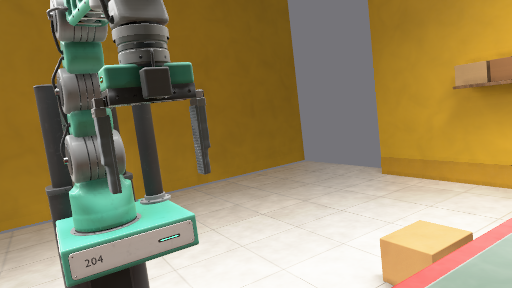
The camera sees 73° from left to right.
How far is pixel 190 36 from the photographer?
5.665 metres

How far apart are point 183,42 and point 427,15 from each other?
139.62 inches

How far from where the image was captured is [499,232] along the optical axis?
72.6 centimetres

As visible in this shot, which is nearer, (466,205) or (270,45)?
(466,205)

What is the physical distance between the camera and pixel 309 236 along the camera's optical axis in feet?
9.862

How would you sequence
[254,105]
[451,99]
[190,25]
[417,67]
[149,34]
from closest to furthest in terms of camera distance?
[149,34]
[451,99]
[417,67]
[190,25]
[254,105]

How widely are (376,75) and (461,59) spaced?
1.148 metres

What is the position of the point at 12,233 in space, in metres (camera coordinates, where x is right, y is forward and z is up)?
(-2.989, 4.244, -1.099)

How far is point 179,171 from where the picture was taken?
562.2 centimetres

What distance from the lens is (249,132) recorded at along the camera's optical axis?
6.301 m

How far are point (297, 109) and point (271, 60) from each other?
3.591 feet

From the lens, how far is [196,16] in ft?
18.738

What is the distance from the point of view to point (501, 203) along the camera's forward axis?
127.25 inches

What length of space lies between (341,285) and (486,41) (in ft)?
10.048

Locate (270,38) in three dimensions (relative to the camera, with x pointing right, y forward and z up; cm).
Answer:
(27.2, 649.2, 198.1)

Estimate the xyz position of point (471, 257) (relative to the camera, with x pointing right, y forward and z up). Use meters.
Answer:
(0.397, 0.637, -0.209)

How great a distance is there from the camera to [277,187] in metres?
4.940

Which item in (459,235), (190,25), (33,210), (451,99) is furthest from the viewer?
(190,25)

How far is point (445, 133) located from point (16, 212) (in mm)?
5471

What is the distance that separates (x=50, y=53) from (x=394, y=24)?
4559 mm

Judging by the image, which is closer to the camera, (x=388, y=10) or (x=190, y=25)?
(x=388, y=10)

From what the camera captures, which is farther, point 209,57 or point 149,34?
point 209,57

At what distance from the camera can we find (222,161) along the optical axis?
602.7 cm
